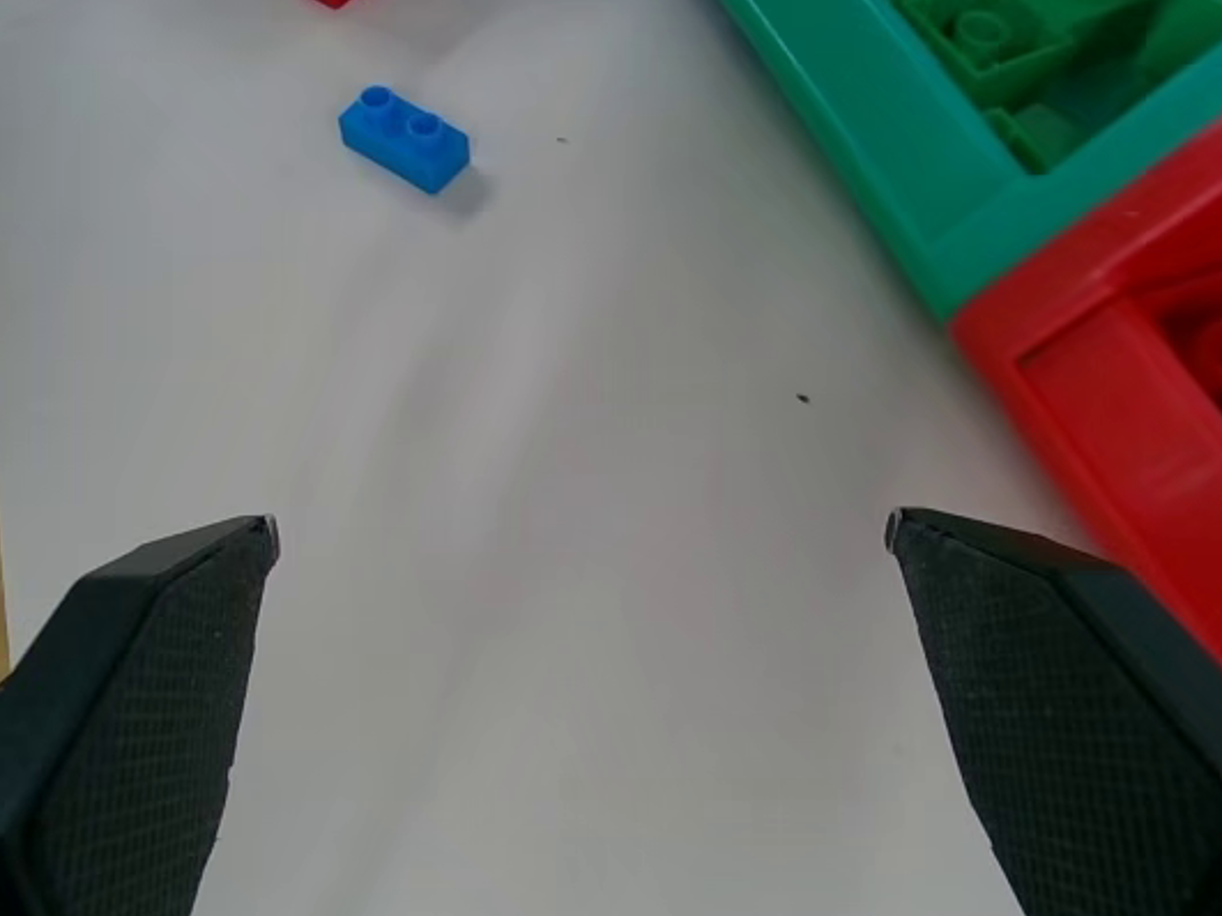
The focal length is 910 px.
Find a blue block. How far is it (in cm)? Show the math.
Pixel: (408, 136)
Endpoints: (350, 106), (461, 171)
Apparent size = sqrt((461 - 350)^2 + (171 - 106)^2) = 129 px
Real size ≈ 3.3 cm
Depth = focal length * real size / apparent size = 910 * 3.3 / 129 = 23.3 cm
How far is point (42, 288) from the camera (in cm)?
21.6
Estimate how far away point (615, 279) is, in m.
0.230
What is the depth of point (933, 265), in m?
0.189
